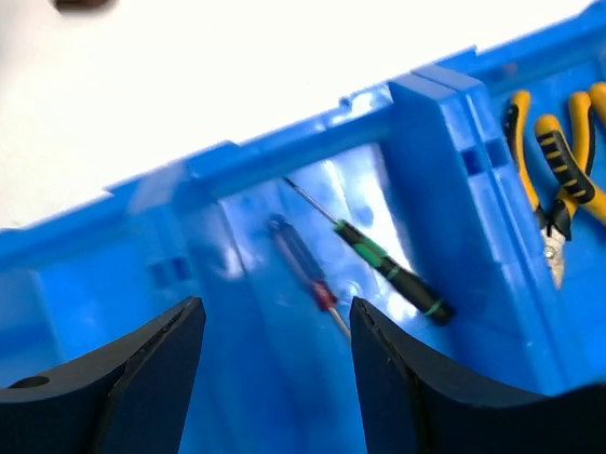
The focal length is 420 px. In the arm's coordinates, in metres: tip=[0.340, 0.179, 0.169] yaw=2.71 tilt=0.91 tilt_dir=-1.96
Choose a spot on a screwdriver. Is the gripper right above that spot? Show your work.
Screwdriver: at (396, 279)
Going straight down, the gripper lands at: (297, 290)
Offset right in the image ≈ 0.066 m
Offset up in the image ≈ 0.009 m
Image right, in the arm's axes = (cos(yaw), sin(yaw)) = (cos(2.71), sin(2.71)) = (-0.908, 0.418)
Image up, in the arm's axes = (-sin(yaw), cos(yaw)) = (-0.418, -0.908)
Move = offset right × image right + offset up × image up = 0.066 × (-0.908, 0.418) + 0.009 × (-0.418, -0.908) = (-0.064, 0.019) m
Target = tip + move = (0.340, 0.179) + (-0.064, 0.019) = (0.276, 0.198) m
Length of the move = √((-0.064)² + 0.019²) = 0.067 m
Lined up (within 0.02 m)? 0.067 ≥ 0.02, so no
